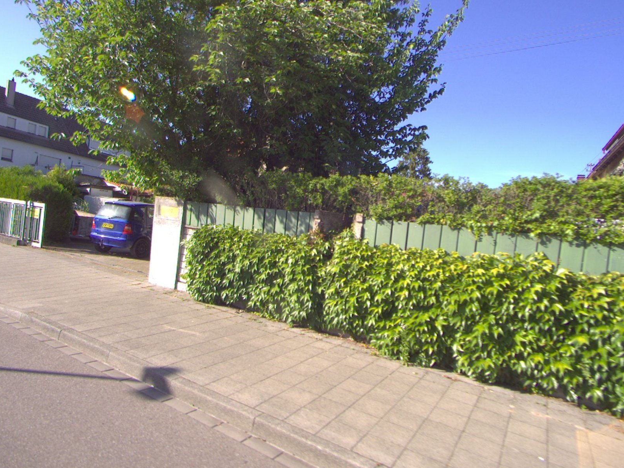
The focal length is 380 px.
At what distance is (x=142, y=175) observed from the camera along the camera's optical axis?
895cm

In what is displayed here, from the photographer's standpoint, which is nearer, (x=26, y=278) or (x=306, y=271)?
(x=306, y=271)

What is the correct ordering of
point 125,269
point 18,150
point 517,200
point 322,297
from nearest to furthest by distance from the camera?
1. point 517,200
2. point 322,297
3. point 125,269
4. point 18,150

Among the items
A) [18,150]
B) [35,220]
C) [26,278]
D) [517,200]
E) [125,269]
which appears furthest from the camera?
[18,150]

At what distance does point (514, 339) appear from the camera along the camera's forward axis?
4187 mm

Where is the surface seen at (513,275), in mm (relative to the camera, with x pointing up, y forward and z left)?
(-450, 4328, -2266)

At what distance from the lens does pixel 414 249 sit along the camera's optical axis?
495cm

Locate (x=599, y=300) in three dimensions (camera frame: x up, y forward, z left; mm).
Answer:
(-636, 3828, -2854)

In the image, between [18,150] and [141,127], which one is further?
[18,150]

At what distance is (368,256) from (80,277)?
6027 mm

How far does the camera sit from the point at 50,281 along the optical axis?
726cm

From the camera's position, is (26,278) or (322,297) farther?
(26,278)

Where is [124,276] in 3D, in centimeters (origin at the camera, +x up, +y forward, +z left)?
(-88, 813, 400)

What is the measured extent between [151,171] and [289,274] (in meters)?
4.93

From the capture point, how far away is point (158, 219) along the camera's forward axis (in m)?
7.51

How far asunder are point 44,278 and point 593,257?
29.0 ft

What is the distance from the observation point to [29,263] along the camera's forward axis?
345 inches

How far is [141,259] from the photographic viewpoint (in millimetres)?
11103

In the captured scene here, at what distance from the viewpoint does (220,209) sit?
6.82 meters

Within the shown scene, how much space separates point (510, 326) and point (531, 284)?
0.50 m

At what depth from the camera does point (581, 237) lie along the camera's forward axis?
13.6ft

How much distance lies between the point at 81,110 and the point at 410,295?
6785 mm

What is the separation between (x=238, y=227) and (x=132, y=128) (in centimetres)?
265
